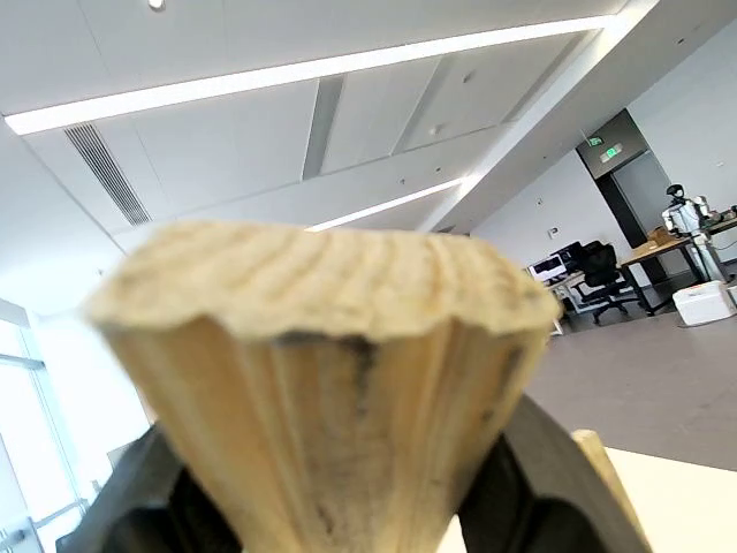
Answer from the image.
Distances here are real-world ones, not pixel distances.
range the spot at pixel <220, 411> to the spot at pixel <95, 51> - 2093 mm.
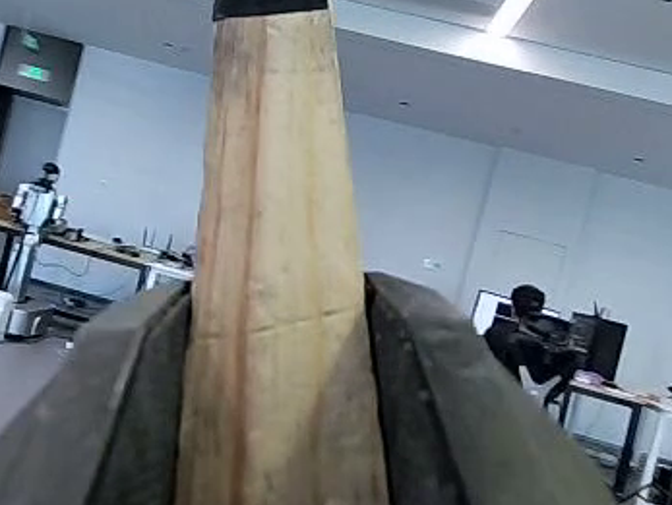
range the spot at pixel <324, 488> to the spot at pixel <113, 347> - 33 mm.
